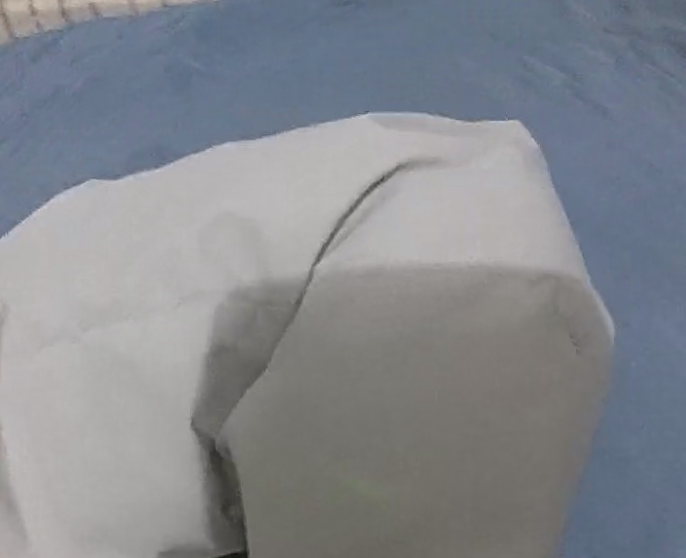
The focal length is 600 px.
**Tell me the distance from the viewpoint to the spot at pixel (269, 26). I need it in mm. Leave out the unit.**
912

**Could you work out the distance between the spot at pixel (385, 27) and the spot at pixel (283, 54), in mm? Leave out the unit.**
154

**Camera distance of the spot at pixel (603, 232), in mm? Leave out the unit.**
456

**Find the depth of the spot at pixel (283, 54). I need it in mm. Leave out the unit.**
822

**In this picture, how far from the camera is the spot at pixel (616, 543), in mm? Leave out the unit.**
278

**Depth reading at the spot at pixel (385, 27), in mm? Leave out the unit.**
830

